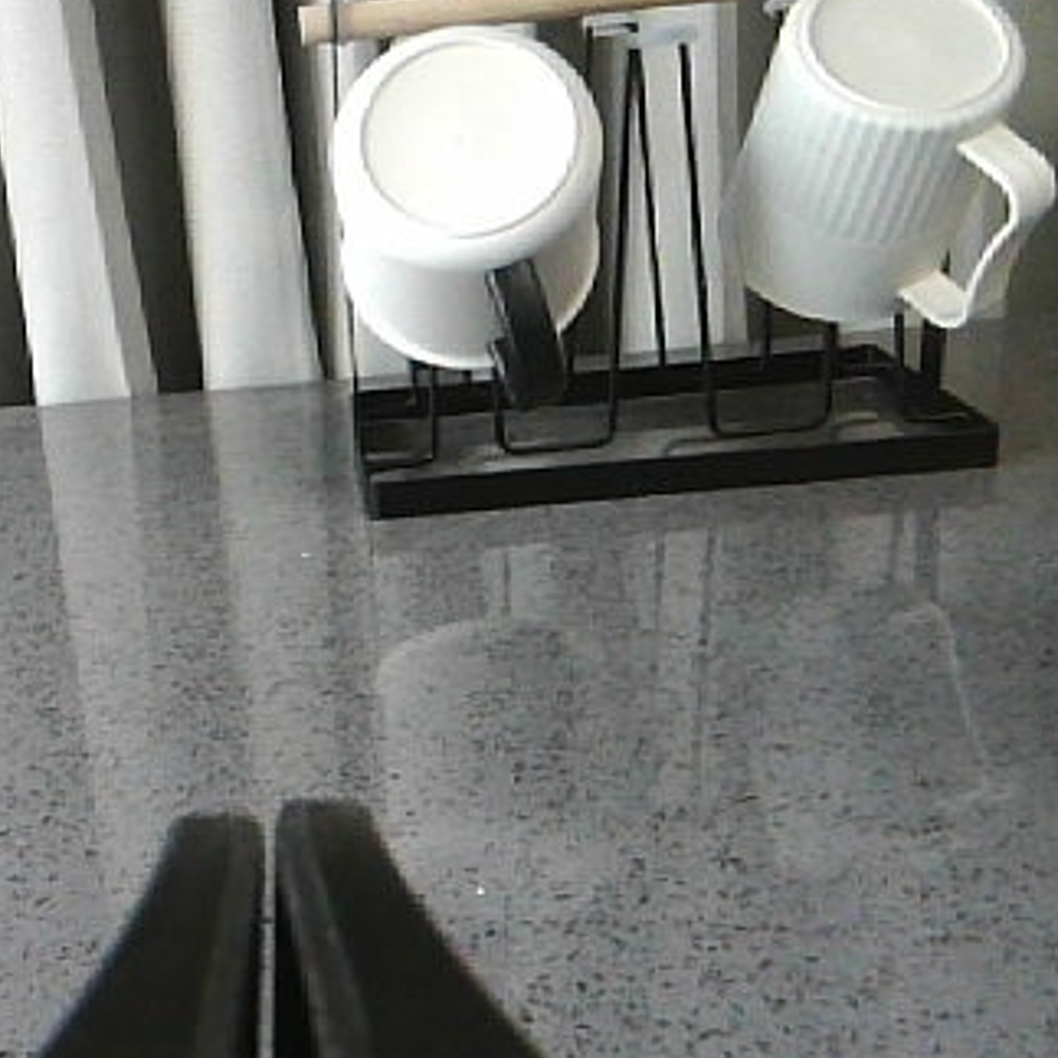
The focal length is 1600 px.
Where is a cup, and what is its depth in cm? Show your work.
Location: (879, 135)
Endpoints: (759, 107), (1051, 204)
Size in the image = √((1051 - 759)² + (204 - 107)²) = 308 px
Real size ≈ 9.8 cm
Distance from the camera = focal length × real size / size in the image = 1600 × 9.8 / 308 = 50.9 cm
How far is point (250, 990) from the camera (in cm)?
8.9
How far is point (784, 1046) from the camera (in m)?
0.29
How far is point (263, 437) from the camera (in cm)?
69.5
